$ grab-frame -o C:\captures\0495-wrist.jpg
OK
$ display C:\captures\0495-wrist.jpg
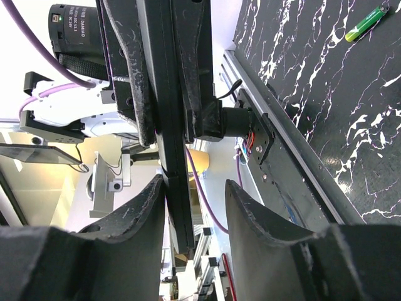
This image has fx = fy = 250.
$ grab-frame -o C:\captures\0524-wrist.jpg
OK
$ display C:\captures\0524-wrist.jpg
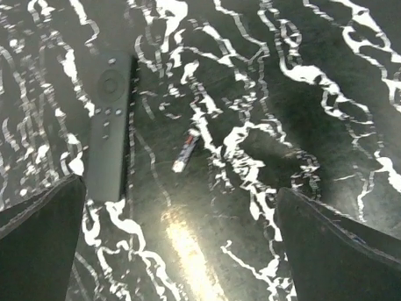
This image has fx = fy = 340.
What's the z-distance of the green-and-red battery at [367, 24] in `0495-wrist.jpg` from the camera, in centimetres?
25.1 centimeters
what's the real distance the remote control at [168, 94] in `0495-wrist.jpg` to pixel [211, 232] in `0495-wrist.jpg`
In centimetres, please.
79.9 centimeters
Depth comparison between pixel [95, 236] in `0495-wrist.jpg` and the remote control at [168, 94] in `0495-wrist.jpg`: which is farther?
the remote control at [168, 94] in `0495-wrist.jpg`
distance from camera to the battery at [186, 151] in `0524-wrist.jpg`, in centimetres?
32.2 centimeters
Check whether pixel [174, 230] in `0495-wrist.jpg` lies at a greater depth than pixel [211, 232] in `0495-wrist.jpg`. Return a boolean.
false
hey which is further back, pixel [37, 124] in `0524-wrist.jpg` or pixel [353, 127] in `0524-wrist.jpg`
pixel [37, 124] in `0524-wrist.jpg`
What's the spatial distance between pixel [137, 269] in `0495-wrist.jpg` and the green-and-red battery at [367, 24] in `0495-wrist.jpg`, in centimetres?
30.8 centimeters
